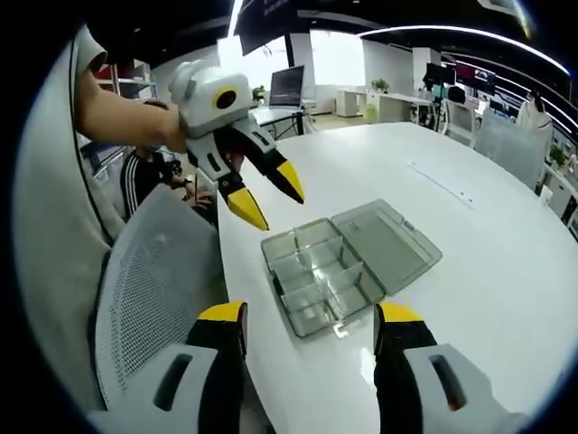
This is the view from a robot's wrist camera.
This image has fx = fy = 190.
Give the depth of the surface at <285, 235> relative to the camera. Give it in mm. 299 millimeters
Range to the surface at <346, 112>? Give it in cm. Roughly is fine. 417 centimeters
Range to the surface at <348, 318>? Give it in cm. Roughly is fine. 19 centimeters
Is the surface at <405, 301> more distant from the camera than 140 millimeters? Yes
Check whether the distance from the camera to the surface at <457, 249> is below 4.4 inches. No
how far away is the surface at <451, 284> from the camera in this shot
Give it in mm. 228 millimeters
